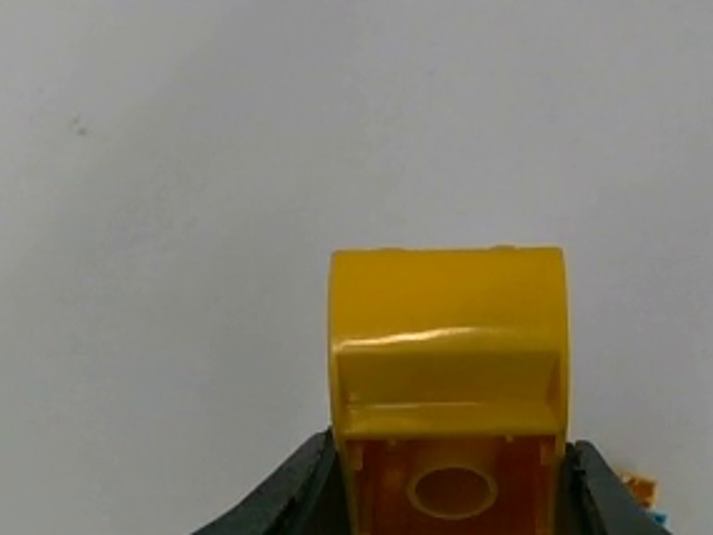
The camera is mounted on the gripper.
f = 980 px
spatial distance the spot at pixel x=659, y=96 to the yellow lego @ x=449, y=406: 13.8 inches
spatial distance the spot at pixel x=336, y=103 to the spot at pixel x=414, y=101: 1.3 inches
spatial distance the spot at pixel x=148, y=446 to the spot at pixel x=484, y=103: 8.0 inches
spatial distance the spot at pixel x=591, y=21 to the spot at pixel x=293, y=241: 7.0 inches
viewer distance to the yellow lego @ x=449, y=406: 5.0 inches
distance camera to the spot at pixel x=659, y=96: 17.4 inches
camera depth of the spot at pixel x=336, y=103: 17.0 inches
